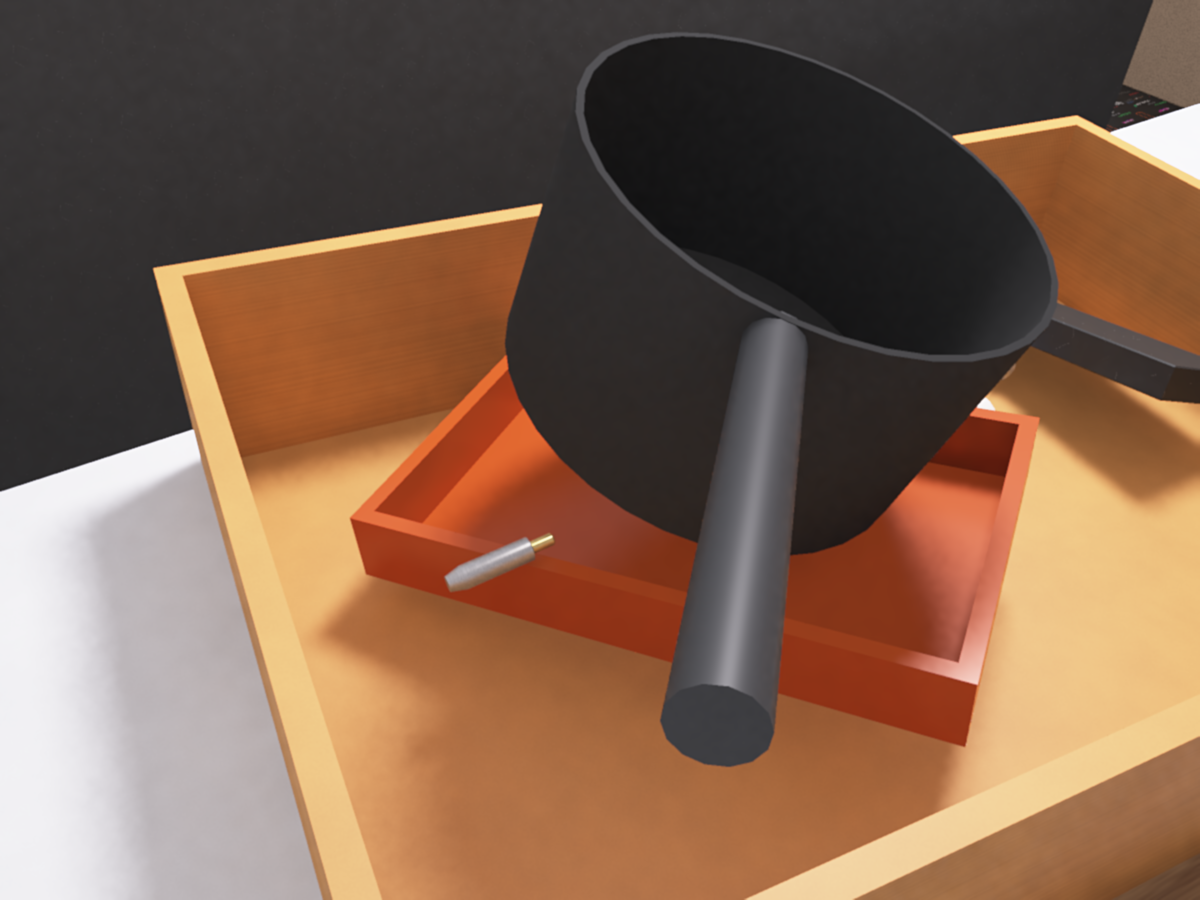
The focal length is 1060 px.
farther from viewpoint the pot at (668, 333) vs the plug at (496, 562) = The plug
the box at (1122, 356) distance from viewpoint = 59 cm
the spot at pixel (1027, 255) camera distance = 43 cm
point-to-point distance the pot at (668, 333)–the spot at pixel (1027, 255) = 17 cm
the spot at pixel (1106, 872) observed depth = 38 cm
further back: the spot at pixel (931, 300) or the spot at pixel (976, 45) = The spot at pixel (976, 45)
